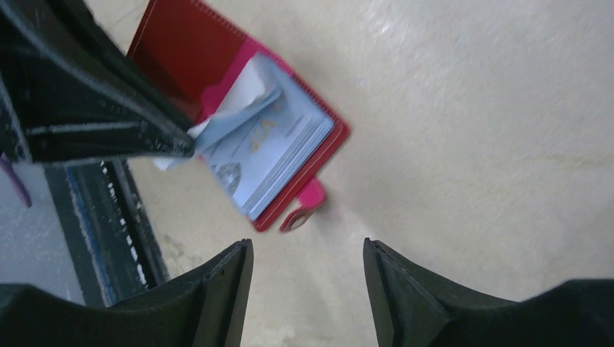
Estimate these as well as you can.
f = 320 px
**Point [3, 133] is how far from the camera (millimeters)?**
141 mm

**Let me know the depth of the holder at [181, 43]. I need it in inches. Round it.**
8 in

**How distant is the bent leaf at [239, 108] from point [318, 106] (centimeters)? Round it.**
5 cm

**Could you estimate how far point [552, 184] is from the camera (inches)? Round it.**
6 in

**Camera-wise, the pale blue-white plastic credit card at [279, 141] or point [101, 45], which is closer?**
point [101, 45]

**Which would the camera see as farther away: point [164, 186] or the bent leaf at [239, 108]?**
point [164, 186]

